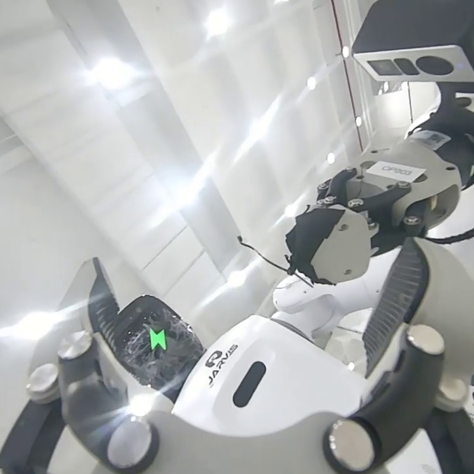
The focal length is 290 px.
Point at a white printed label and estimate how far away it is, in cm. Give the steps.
Position in the image: (393, 171)
Edge pixels: (371, 166), (419, 176)
Apparent size = √((419 - 371)² + (176 - 166)²) = 49 px
Physical size ≈ 3.1 cm
Distance from the camera = focal length · physical size / apparent size = 290 · 3.1 / 49 = 18.3 cm
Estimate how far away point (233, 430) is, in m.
0.39
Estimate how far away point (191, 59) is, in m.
5.00
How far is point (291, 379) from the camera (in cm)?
41.8
